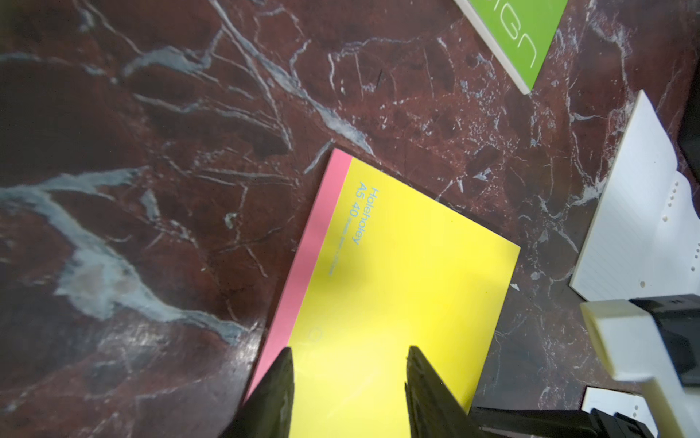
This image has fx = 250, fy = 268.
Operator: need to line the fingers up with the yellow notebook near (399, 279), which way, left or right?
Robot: right
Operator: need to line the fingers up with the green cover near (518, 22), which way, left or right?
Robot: right
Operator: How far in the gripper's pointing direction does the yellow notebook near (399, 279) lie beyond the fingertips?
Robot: roughly 2.0 inches
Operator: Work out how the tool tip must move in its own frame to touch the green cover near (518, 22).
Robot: 4.4 inches to the right / 4.8 inches up / 5.3 inches forward
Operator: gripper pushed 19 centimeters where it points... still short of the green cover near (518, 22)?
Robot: no
